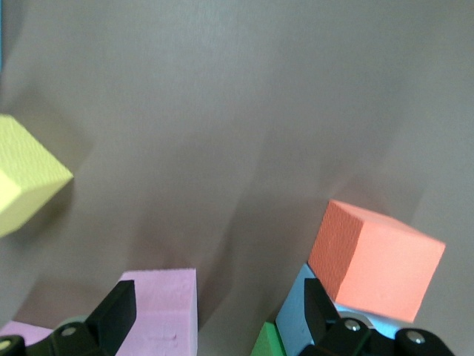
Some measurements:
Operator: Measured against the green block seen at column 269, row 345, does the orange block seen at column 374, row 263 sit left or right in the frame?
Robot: right
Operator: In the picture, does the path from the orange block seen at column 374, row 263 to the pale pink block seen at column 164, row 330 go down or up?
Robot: down
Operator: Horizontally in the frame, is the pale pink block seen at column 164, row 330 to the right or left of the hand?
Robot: left
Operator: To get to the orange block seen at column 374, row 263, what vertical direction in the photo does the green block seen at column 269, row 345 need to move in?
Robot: up
